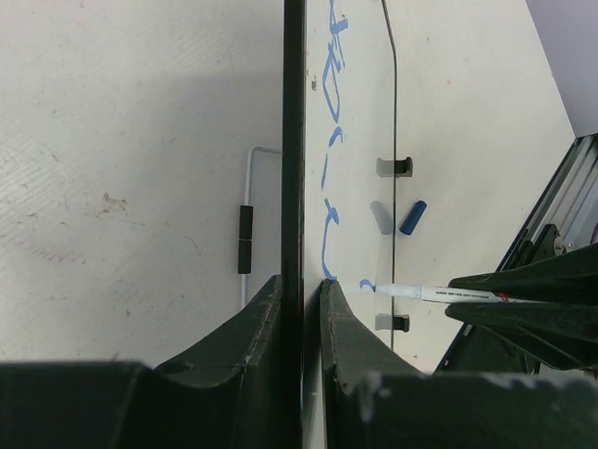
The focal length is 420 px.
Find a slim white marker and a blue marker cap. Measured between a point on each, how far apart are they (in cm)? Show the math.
Slim white marker: pixel (431, 293), depth ≈ 26.7 cm
Blue marker cap: pixel (413, 215), depth ≈ 43.8 cm
Offset across the image ≈ 6.5 cm
Depth offset = 43.8 - 26.7 = 17.1 cm
Total distance = sqrt(offset across the image^2 + depth offset^2) = sqrt(6.5^2 + 17.1^2) = 18.3 cm
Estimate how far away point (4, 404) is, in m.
0.032
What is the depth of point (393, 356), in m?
0.079
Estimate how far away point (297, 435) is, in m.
0.113
